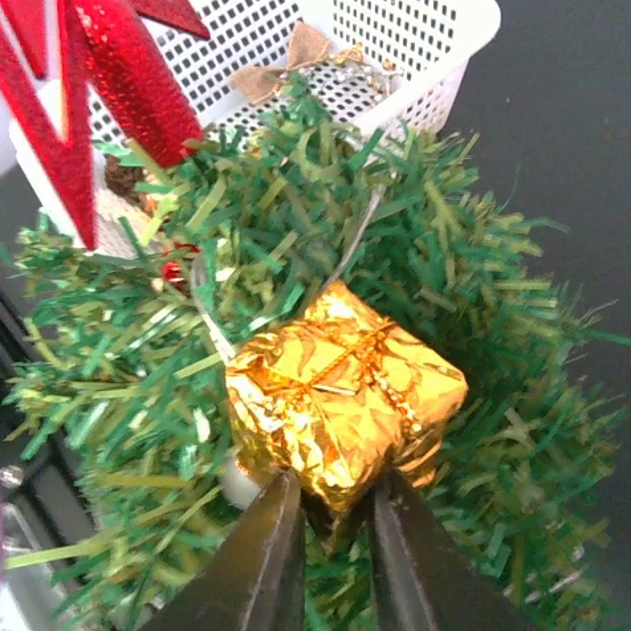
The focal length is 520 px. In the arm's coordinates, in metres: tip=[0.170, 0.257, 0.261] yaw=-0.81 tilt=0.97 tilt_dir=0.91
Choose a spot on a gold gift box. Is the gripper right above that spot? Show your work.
Gold gift box: pixel (341, 398)
Going straight down, the gripper lands at: (337, 495)
Offset right in the image ≈ 0.005 m
Offset up in the image ≈ 0.012 m
Image right, in the arm's axes = (cos(yaw), sin(yaw)) = (cos(-0.81), sin(-0.81)) = (0.689, -0.724)
Image up, in the arm's axes = (-sin(yaw), cos(yaw)) = (0.724, 0.689)
Move = offset right × image right + offset up × image up = 0.005 × (0.689, -0.724) + 0.012 × (0.724, 0.689) = (0.012, 0.005) m
New position = tip + move = (0.170, 0.257) + (0.012, 0.005) = (0.182, 0.262) m
Distance to move = √(0.012² + 0.005²) = 0.013 m
Lined up (within 0.02 m)? 0.013 < 0.02, so yes
